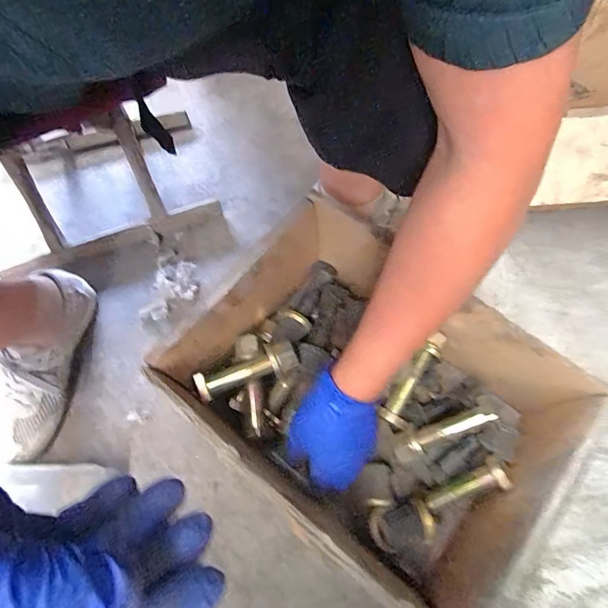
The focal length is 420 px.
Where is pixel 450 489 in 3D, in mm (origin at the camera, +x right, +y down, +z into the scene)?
(159, 202, 457)

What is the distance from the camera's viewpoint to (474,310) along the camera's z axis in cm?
42.9

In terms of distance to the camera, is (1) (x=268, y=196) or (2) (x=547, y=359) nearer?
(2) (x=547, y=359)

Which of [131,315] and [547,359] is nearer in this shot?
[547,359]

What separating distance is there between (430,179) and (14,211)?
68.7 centimetres

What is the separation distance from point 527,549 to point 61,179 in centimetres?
80.9

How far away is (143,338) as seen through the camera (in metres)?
0.602

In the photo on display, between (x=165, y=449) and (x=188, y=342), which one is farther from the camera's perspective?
(x=165, y=449)

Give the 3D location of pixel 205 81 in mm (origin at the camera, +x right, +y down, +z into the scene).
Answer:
(-173, -391, 736)

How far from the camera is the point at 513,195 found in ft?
0.798

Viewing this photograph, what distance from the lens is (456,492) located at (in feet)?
1.489

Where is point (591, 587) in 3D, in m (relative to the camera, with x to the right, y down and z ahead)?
(0.328, 0.324, 0.479)

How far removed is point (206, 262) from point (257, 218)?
0.362 feet

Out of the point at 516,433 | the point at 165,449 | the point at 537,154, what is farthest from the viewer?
the point at 165,449

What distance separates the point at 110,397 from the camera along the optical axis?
0.570 meters

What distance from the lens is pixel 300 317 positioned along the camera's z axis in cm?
52.8

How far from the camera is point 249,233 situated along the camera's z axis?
66.6 cm

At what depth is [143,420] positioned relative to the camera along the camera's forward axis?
0.558 meters

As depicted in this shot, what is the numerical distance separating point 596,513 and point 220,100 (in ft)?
2.704

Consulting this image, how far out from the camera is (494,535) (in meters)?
0.406

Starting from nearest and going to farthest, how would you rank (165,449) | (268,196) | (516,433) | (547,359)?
(547,359) → (516,433) → (165,449) → (268,196)

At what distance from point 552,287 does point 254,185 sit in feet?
1.608
